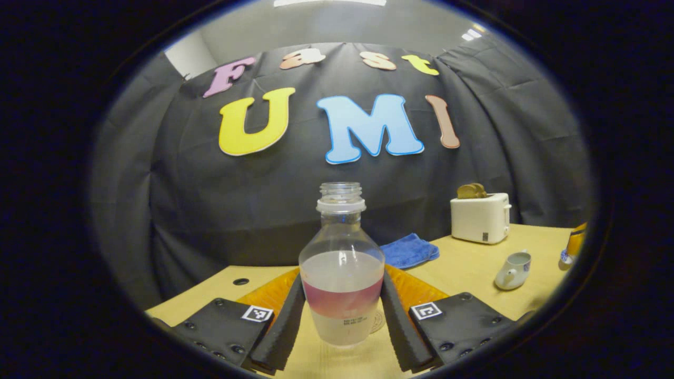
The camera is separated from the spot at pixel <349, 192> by 11.6 centimetres.
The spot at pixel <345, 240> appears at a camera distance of 11.2 centimetres.
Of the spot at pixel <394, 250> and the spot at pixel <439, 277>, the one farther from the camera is the spot at pixel <394, 250>.
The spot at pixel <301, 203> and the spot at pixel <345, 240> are 41.8 centimetres apart.
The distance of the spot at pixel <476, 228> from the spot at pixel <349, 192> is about 48.4 centimetres.
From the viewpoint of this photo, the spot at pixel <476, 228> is 35.8 centimetres away.
